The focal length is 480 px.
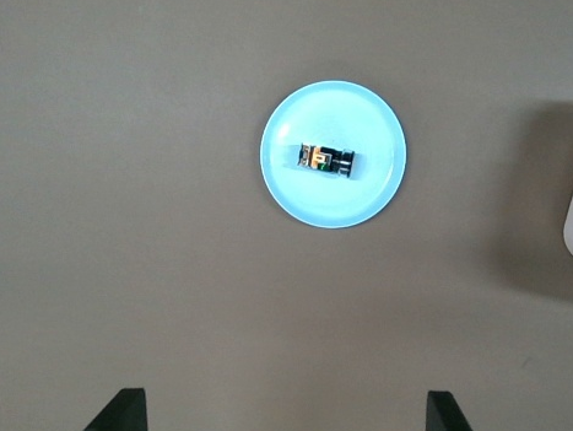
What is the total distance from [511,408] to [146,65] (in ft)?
2.251

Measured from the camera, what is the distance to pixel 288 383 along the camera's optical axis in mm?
667

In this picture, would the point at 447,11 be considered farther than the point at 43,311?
No

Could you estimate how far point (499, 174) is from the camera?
61.3 cm

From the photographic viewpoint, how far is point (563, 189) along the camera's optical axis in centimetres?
60.9

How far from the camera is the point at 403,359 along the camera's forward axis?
2.135ft

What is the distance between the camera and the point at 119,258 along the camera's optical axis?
665 millimetres

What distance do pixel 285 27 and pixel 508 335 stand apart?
511 mm

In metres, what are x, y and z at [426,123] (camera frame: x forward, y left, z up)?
(0.614, -0.182, 0.120)

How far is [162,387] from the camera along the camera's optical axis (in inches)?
26.86

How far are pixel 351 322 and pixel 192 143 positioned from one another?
324 mm

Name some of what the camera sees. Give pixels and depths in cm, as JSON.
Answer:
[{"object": "switch", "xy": [325, 161], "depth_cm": 58.9}]

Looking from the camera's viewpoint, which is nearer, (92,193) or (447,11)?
(447,11)

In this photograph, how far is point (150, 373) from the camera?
682mm

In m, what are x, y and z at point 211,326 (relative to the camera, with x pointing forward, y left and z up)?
(0.666, 0.104, -0.155)

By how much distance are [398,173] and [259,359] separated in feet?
1.049

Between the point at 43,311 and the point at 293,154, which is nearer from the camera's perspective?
the point at 293,154

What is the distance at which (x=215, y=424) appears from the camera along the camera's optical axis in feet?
2.240
